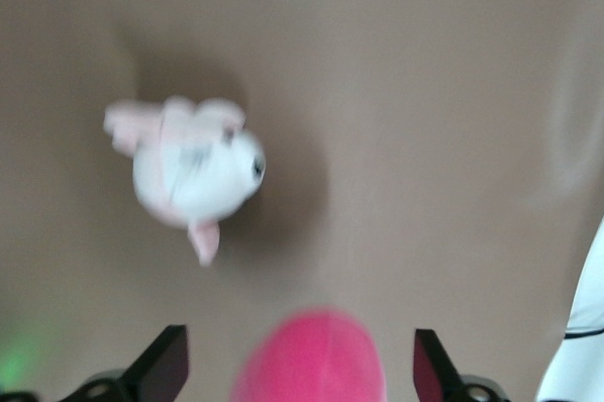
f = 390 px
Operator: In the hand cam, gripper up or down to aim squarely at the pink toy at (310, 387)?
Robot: Down.
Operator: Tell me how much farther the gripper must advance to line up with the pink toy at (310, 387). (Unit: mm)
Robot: Roughly 161 millimeters.
